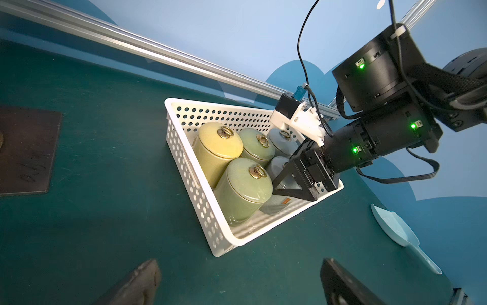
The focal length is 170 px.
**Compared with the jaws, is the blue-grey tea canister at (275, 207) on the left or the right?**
Right.

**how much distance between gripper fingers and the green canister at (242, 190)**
~13.8 cm.

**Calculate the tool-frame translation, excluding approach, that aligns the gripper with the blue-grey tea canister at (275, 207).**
6.5 cm right, then 12.0 cm down.

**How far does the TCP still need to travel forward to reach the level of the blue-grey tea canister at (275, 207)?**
~18.5 cm.

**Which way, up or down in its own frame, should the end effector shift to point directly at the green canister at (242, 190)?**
Down.

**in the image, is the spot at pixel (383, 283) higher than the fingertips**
No.

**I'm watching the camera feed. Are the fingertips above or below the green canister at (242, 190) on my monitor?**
Below.

